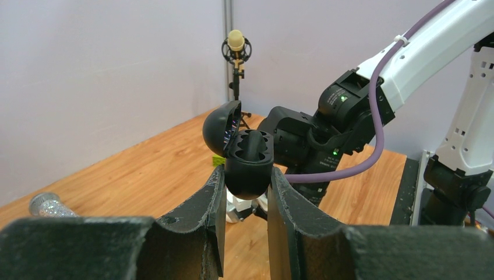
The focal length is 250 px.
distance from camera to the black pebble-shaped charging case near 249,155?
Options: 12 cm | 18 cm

12 cm

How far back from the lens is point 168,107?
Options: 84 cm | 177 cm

84 cm

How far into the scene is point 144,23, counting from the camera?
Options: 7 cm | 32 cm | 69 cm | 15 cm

69 cm

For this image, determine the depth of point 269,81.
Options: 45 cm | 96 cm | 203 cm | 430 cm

96 cm

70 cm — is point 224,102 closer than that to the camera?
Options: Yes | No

No

